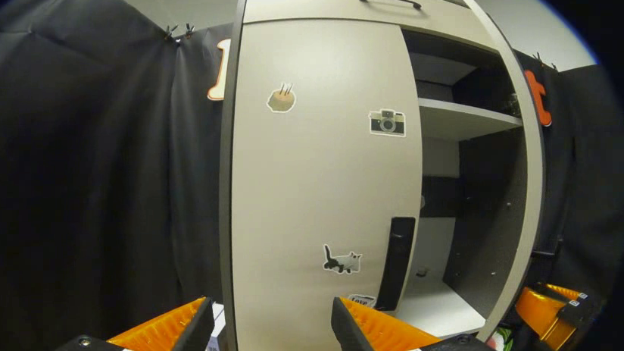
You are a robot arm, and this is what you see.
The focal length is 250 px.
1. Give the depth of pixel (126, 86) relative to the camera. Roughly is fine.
20 inches
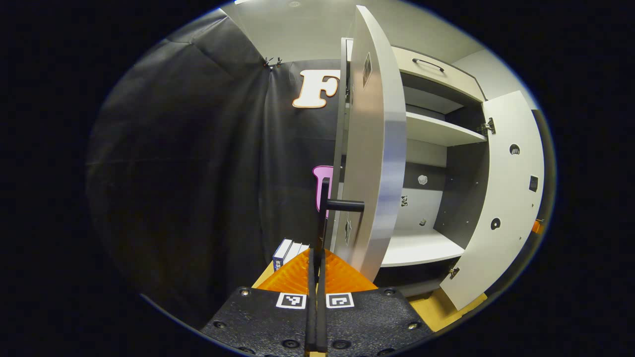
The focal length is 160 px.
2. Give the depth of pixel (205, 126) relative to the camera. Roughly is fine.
15 inches
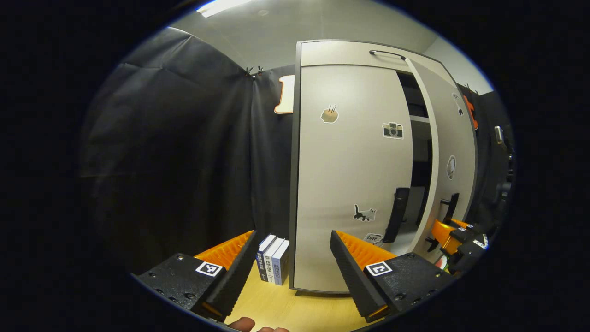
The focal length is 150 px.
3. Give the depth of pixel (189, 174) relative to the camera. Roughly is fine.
17 inches
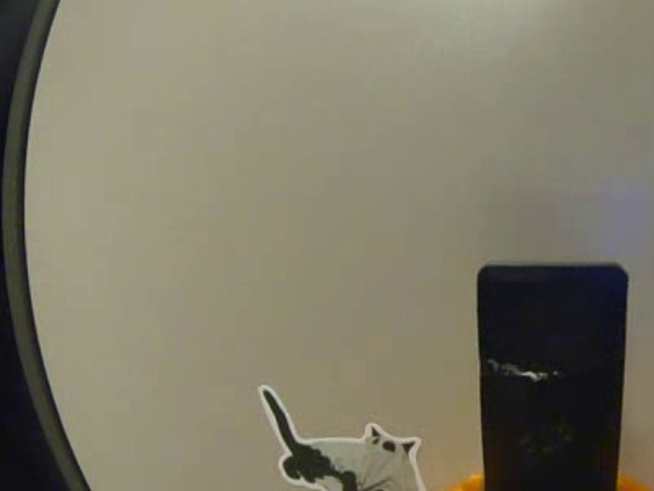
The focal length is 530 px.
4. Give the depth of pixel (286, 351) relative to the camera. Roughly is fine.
6 inches
